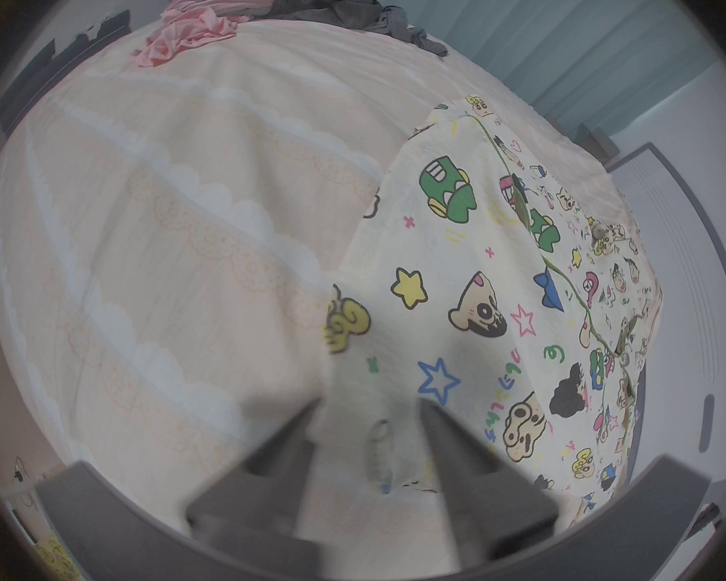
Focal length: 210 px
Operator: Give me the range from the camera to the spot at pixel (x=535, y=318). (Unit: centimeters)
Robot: about 12 centimeters
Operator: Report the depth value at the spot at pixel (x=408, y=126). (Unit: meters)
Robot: about 0.15 meters
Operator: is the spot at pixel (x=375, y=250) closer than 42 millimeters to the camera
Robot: no
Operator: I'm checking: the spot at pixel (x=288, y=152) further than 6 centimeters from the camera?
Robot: yes
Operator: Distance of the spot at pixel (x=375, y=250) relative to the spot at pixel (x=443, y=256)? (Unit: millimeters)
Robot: about 41 millimeters
